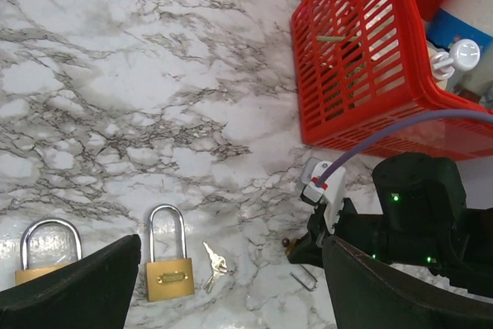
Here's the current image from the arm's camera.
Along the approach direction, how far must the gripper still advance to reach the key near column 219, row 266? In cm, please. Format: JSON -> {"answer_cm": 13.0}
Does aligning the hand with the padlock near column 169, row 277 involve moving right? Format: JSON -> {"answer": false}
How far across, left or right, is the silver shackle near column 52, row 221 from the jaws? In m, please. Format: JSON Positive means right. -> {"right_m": -0.196}
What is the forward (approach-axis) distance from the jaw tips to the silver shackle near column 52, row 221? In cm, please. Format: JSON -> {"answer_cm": 11.9}
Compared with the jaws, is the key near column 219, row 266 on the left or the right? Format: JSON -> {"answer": "left"}
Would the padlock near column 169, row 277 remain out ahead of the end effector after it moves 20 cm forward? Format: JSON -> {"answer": false}
